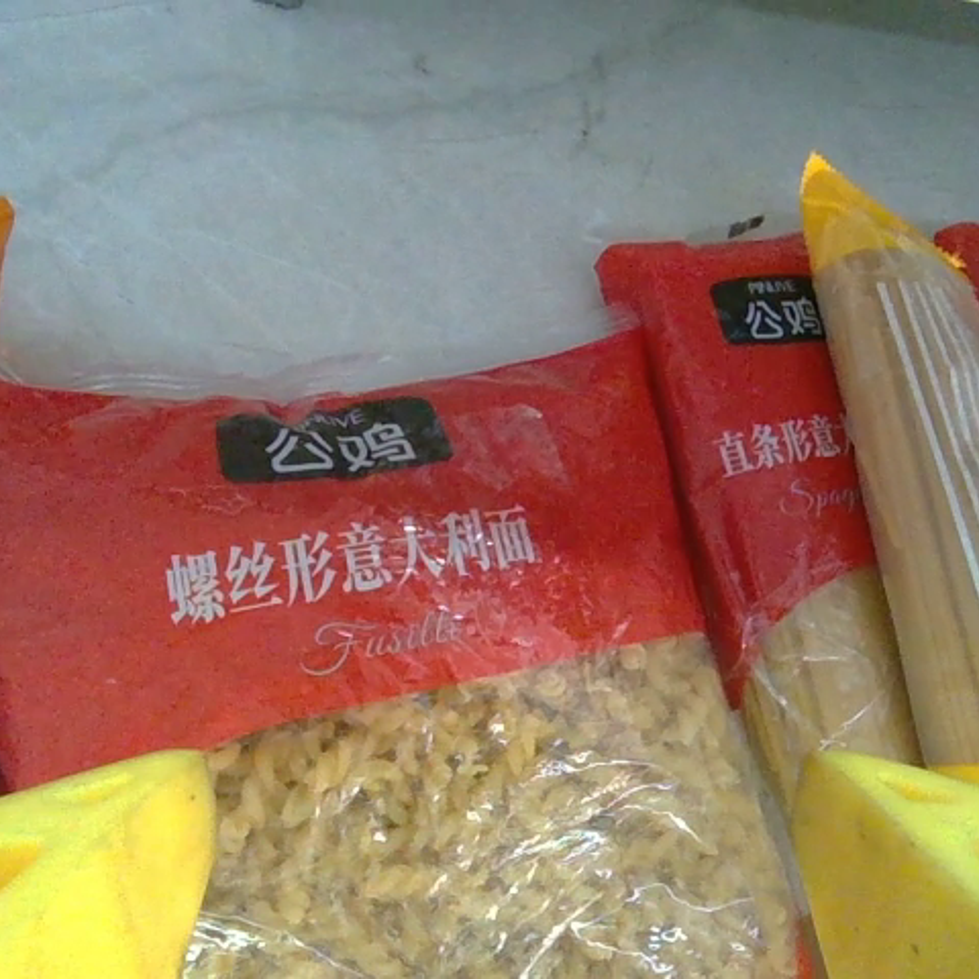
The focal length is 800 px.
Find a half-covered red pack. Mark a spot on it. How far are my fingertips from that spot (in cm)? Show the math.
Where the fingertips would meet: pixel (504, 795), depth ≈ 9.3 cm
Half-covered red pack: pixel (729, 317), depth ≈ 21.8 cm
Ahead = object depth - fingertip depth = 21.8 - 9.3 = 12.5 cm
Right of the fingertips ≈ 6.2 cm
Down from the fingertips ≈ -8.3 cm
Total distance = sqrt(ahead^2 + right^2 + down^2) = sqrt(12.5^2 + 6.2^2 + (-8.3)^2) = 16.2 cm
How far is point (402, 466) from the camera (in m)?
0.171
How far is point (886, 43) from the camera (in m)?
0.305
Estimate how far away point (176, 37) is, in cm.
24.3
